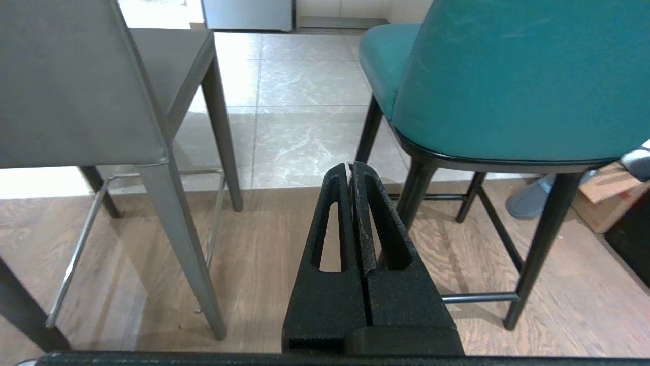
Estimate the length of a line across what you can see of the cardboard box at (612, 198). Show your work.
Actual span: about 13.9 cm
Endpoints: (592, 178), (626, 212)
Span in pixels = sqrt((626 - 592)^2 + (212 - 178)^2) = 48 px
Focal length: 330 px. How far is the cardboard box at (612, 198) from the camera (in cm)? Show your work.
Distance = focal length * actual span / span in pixels = 330 * 13.9 / 48 = 95.6 cm
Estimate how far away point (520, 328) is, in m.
0.84
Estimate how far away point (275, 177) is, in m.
1.21
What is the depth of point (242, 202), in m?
1.06
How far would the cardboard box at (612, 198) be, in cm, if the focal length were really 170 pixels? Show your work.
Distance = focal length * actual span / span in pixels = 170 * 13.9 / 48 = 49.2 cm
